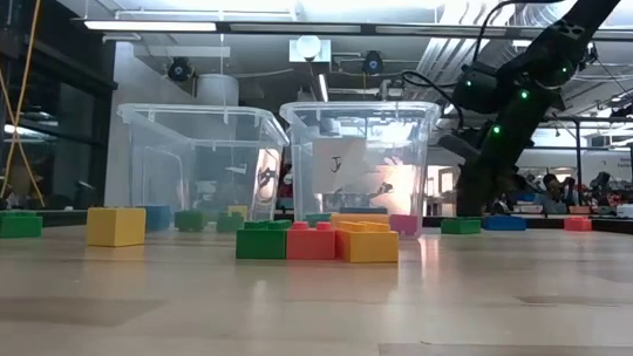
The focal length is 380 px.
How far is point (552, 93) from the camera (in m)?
0.520
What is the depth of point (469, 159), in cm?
50.2
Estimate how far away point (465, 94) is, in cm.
58.5
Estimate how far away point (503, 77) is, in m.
0.558
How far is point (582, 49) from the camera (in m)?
0.517
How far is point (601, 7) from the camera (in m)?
0.486
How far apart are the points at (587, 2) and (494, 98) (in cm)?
16.3
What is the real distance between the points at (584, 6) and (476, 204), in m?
0.297
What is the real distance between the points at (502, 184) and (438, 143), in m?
0.124
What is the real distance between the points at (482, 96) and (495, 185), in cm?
13.3
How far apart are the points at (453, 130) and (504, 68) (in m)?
0.114
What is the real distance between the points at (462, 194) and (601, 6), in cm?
30.1
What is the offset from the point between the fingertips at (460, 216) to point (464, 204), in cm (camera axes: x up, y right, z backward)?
1.9, 0.3, 1.2
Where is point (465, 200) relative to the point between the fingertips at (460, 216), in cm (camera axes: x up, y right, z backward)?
2.4, 0.5, 1.4
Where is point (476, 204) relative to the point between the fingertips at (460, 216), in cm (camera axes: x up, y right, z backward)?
1.9, 2.0, 1.4
